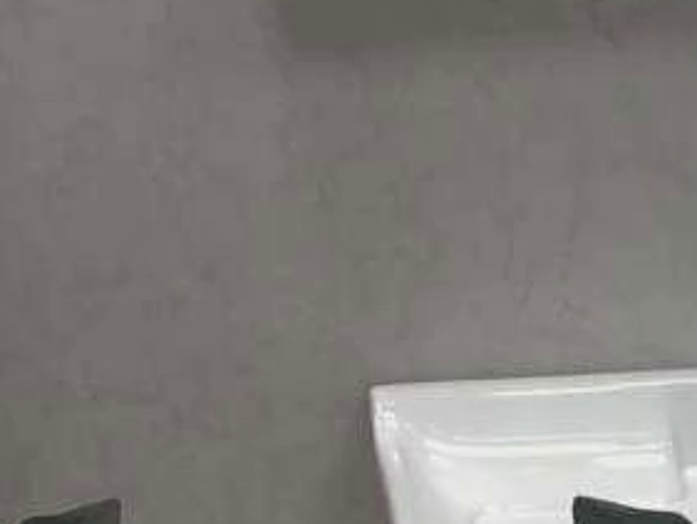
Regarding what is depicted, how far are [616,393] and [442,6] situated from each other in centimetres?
30.1

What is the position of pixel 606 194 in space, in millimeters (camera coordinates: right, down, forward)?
(184, -47, 710)

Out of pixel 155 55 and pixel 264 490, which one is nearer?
pixel 155 55

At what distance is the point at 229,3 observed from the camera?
67.1cm

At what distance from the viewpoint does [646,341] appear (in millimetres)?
732

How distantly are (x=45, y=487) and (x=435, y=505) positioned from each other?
0.30 m

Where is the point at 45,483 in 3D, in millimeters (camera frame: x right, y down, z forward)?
(-230, 169, 727)

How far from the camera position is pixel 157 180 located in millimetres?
690

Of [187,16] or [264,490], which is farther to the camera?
[264,490]

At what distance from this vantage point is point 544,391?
71.0cm

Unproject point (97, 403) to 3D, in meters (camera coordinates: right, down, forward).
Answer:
(-0.187, 0.106, 0.718)

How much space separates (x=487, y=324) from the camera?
0.72m

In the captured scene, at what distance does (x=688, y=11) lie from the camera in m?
0.69

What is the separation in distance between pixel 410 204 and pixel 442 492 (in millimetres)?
203

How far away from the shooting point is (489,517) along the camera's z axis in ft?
2.13

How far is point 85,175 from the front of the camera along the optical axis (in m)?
0.69

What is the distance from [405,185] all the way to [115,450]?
0.963 feet

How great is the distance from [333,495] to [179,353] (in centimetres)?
16.1

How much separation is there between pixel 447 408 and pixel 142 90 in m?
0.31

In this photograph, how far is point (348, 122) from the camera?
2.263 feet
